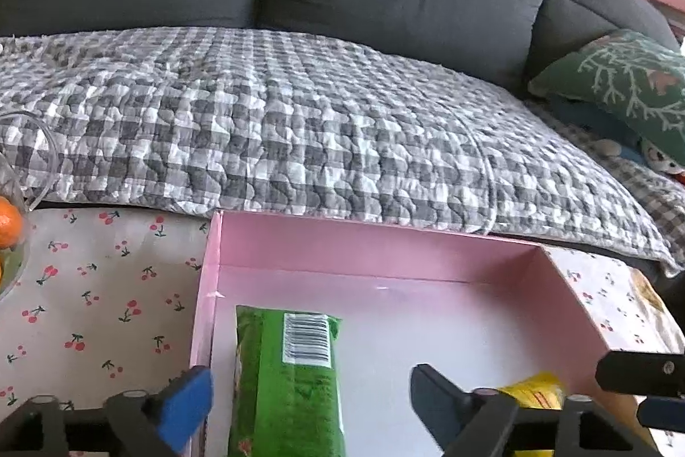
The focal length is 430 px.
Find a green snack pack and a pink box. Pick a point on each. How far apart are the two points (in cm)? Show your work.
Green snack pack: pixel (287, 427), depth ≈ 15.9 cm
Pink box: pixel (483, 309), depth ≈ 30.0 cm
Offset in the image plane ≈ 14.4 cm
Depth offset = 30.0 − 15.9 = 14.1 cm
Straight-line distance = √(offset in the image plane² + depth offset²) = √(14.4² + 14.1²) = 20.2 cm
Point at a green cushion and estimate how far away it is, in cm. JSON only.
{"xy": [628, 77], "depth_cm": 53.3}
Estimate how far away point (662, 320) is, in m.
0.334
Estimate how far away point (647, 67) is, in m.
0.518
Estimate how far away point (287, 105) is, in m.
0.349
